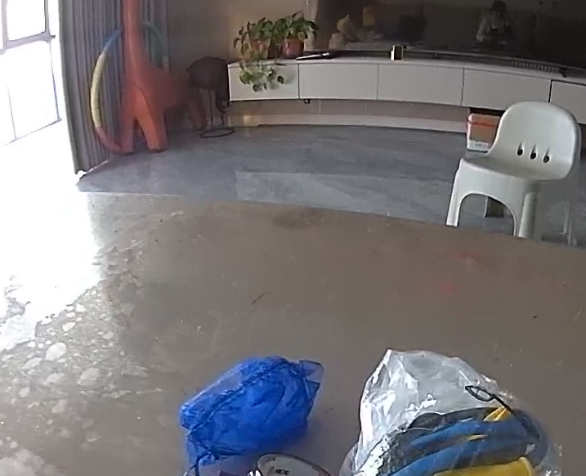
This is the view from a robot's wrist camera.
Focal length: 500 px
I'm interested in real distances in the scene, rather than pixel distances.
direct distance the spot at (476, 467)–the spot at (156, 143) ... 307 cm
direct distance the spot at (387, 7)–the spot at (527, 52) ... 79 cm
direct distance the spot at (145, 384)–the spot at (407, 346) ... 21 cm
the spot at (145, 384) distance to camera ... 38 cm
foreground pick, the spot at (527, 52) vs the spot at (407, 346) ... The spot at (407, 346)
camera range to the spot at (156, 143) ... 300 cm
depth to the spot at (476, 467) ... 15 cm
